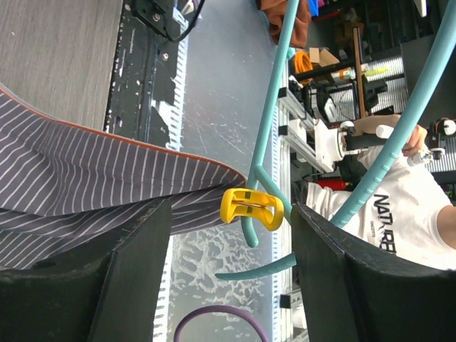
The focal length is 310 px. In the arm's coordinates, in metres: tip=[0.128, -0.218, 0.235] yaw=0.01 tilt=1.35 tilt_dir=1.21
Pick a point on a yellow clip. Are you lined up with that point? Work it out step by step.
Yellow clip: pixel (246, 202)
Where the gripper would land if it went straight down: (229, 209)
Error right in the image ≈ 0.003 m
Error up in the image ≈ 0.003 m
Image right, in the arm's axes = (cos(yaw), sin(yaw)) = (cos(0.01), sin(0.01)) = (1.000, 0.010)
Image up, in the arm's axes = (-sin(yaw), cos(yaw)) = (-0.010, 1.000)
Move = error right × image right + error up × image up = 0.003 × (1.000, 0.010) + 0.003 × (-0.010, 1.000) = (0.003, 0.003) m
New position = tip + move = (0.128, -0.218) + (0.003, 0.003) = (0.131, -0.215) m
Distance to move = √(0.003² + 0.003²) = 0.004 m
Lined up (within 0.02 m)? 0.004 < 0.02, so yes
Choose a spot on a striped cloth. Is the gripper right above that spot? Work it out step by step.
Striped cloth: pixel (42, 181)
Where the gripper would land if it went straight down: (229, 209)
Error right in the image ≈ 0.003 m
Error up in the image ≈ 0.040 m
Image right, in the arm's axes = (cos(yaw), sin(yaw)) = (cos(0.01), sin(0.01)) = (1.000, 0.010)
Image up, in the arm's axes = (-sin(yaw), cos(yaw)) = (-0.010, 1.000)
Move = error right × image right + error up × image up = 0.003 × (1.000, 0.010) + 0.040 × (-0.010, 1.000) = (0.003, 0.040) m
New position = tip + move = (0.128, -0.218) + (0.003, 0.040) = (0.131, -0.178) m
Distance to move = √(0.003² + 0.040²) = 0.040 m
Lined up (within 0.02 m)? 0.040 ≥ 0.02, so no
